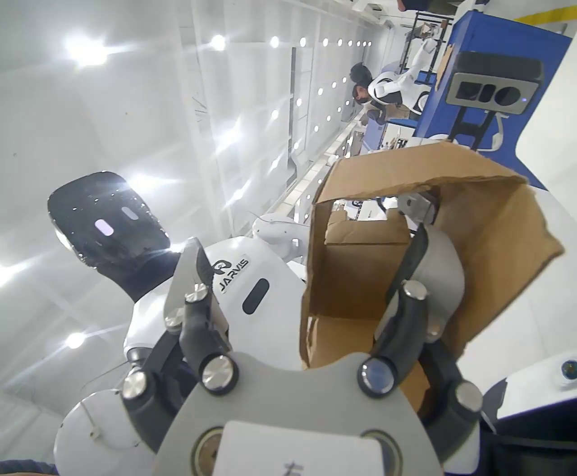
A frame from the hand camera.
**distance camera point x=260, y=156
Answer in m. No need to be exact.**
roughly 5.20 m

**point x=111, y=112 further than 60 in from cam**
yes

